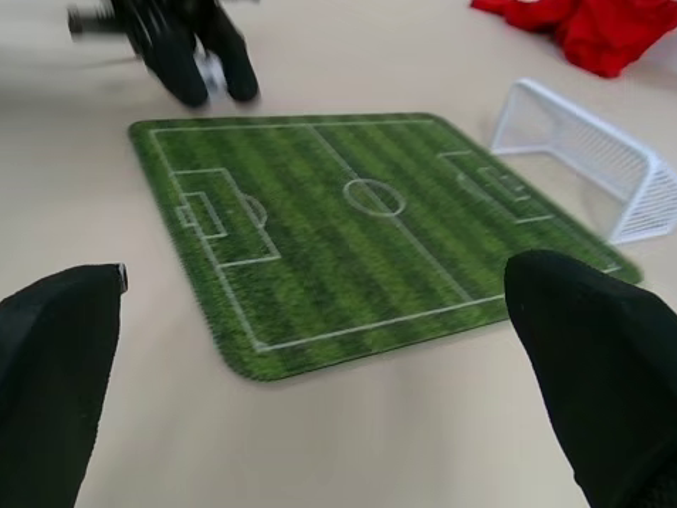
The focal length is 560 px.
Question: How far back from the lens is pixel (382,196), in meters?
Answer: about 0.313 meters

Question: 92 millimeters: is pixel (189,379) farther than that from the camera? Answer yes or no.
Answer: yes

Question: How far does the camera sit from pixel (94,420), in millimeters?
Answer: about 85 millimeters

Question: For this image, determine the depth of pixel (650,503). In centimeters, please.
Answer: about 6.9 centimeters

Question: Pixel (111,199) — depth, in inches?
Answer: about 10.2 inches

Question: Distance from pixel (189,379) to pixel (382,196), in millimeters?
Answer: about 163 millimeters

